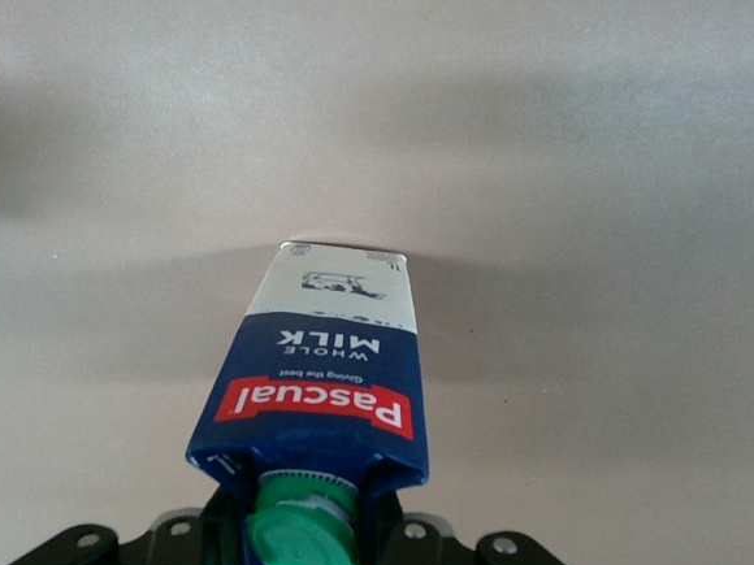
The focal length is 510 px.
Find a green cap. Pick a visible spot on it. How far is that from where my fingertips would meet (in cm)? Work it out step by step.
Where the fingertips would meet: pixel (310, 507), depth ≈ 16.4 cm
Green cap: pixel (302, 538), depth ≈ 12.6 cm
Ahead = object depth − fingertip depth = 12.6 − 16.4 = -3.8 cm
Right of the fingertips ≈ 0.0 cm
Down from the fingertips ≈ -0.7 cm
Total distance = √(ahead² + right² + down²) = √((-3.8)² + 0.0² + (-0.7)²) = 3.9 cm
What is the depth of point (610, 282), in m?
0.306
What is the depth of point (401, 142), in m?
0.279
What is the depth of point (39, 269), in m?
0.316
